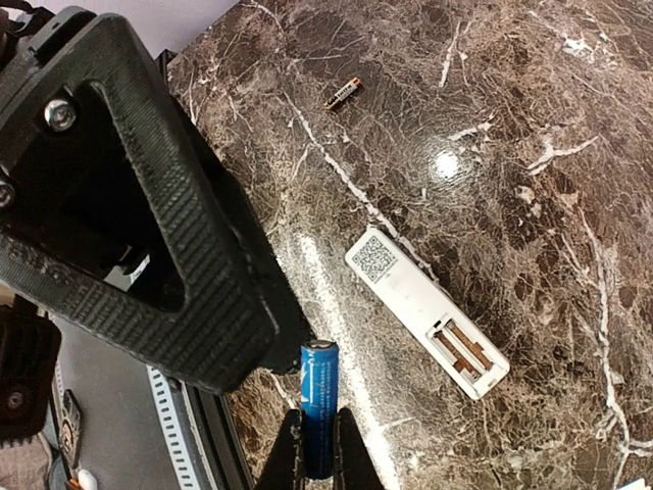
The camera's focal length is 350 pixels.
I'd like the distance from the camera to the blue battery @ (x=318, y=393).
87 millimeters.

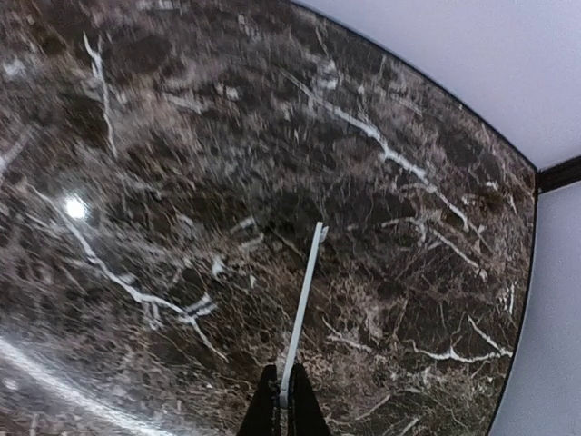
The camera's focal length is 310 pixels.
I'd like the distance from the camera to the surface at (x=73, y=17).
258 millimeters.

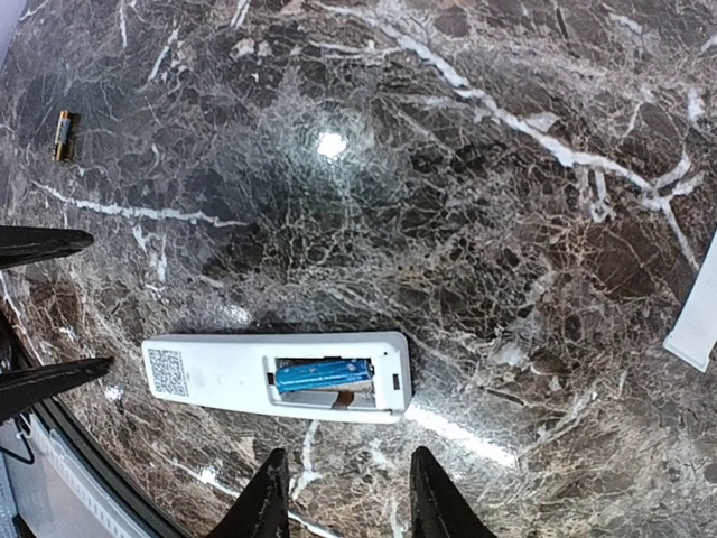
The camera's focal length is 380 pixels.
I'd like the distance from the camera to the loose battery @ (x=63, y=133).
245 millimeters.

